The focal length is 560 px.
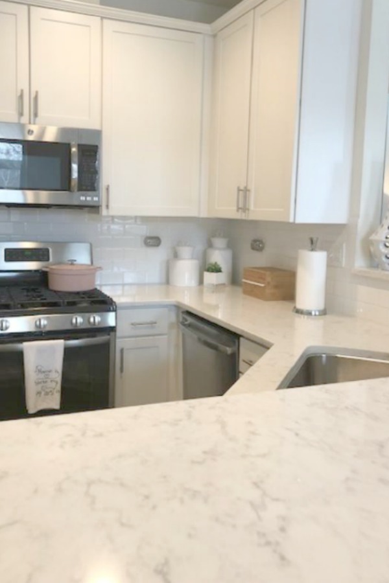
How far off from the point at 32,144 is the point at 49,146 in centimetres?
9

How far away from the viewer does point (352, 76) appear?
249cm

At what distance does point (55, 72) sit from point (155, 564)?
109 inches

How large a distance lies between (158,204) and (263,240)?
25.6 inches

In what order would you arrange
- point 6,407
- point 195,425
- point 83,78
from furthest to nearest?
point 83,78 > point 6,407 > point 195,425

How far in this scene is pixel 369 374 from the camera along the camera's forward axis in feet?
6.34

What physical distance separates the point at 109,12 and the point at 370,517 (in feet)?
9.48

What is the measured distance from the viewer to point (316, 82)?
8.00 ft

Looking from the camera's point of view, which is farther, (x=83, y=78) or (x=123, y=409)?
(x=83, y=78)

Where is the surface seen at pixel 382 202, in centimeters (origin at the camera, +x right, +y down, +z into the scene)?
(85, -40, 254)

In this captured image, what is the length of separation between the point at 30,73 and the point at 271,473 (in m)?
2.61

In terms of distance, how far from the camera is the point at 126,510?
27.2 inches

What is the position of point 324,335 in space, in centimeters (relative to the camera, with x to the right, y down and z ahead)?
(50, 17, 215)

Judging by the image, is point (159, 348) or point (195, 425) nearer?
point (195, 425)

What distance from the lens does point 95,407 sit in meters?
2.69

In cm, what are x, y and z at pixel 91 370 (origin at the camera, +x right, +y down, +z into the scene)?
(-48, 37, 264)

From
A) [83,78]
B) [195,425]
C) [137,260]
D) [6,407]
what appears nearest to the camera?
[195,425]

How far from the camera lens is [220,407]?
1064 millimetres

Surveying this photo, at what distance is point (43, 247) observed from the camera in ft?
10.3

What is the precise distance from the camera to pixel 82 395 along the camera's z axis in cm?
264

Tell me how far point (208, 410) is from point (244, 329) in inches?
49.0

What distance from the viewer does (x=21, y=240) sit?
3.15 m
